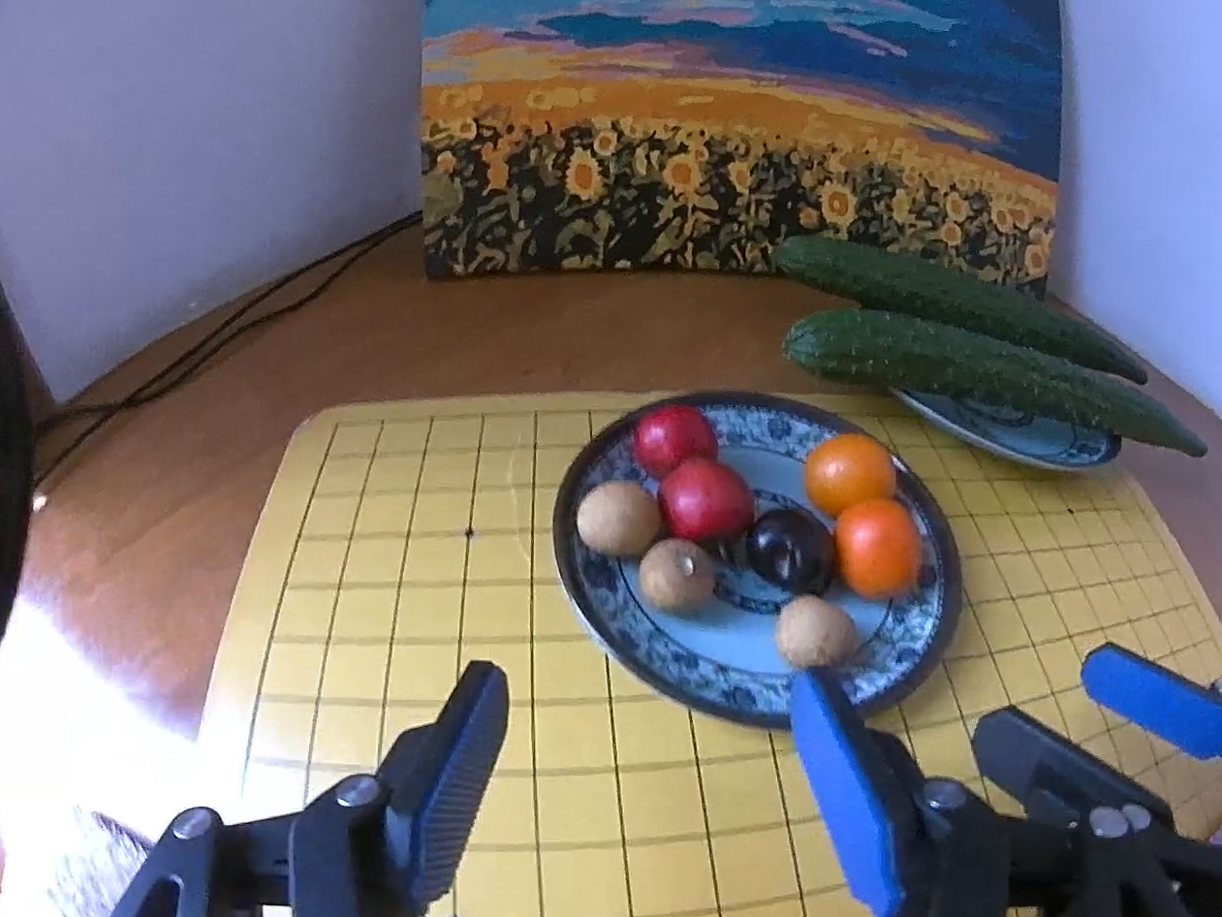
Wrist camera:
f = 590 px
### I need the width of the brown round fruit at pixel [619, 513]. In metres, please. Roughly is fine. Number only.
0.03

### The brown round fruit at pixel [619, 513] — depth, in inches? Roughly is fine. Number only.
7

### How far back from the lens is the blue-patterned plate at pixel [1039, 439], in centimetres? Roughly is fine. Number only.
27

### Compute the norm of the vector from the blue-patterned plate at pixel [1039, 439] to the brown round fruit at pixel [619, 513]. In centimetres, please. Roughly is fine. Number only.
24

